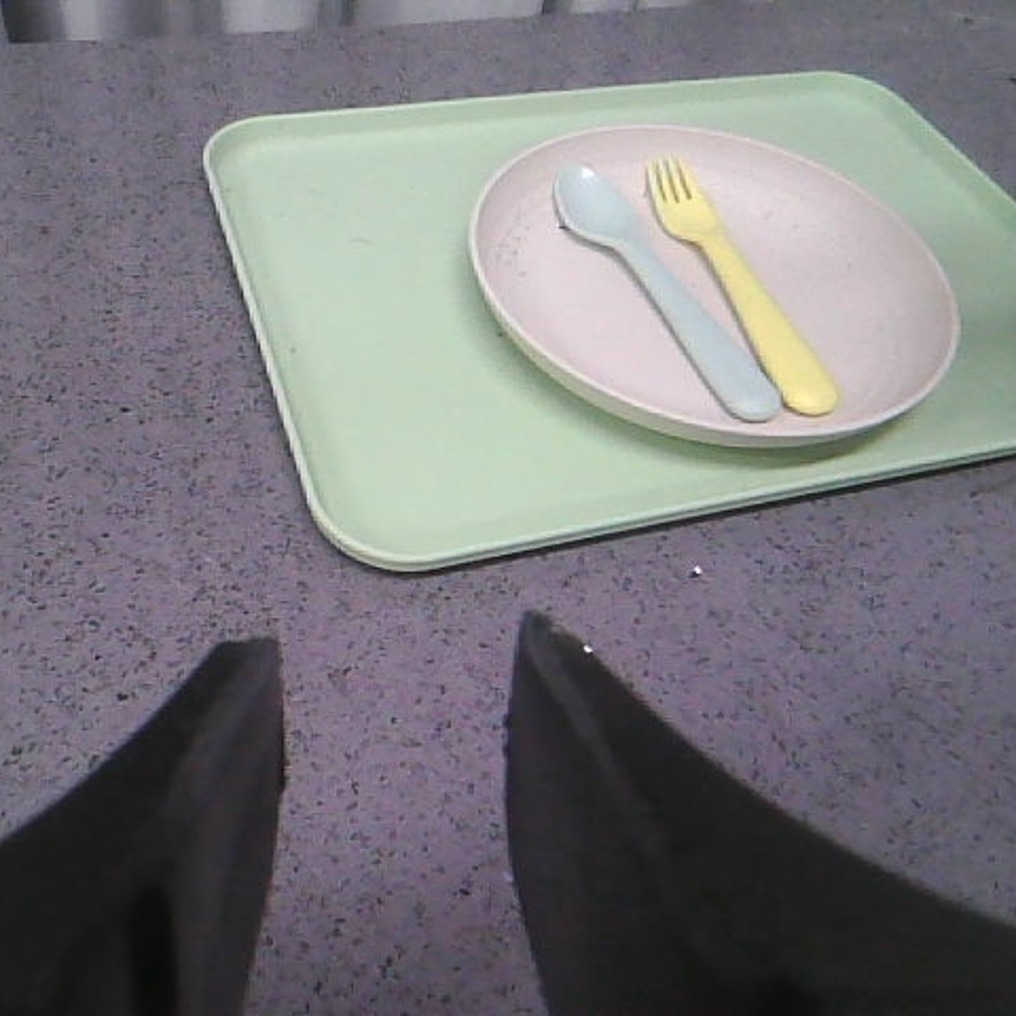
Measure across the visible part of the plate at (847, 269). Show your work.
True size ≈ 19.5 cm
Opposite edges: (470, 226), (954, 347)
Size in the image = √((954 − 470)² + (347 − 226)²) = 499 px
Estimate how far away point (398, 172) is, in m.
0.501
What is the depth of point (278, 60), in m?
0.567
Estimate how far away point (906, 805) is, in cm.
31.1
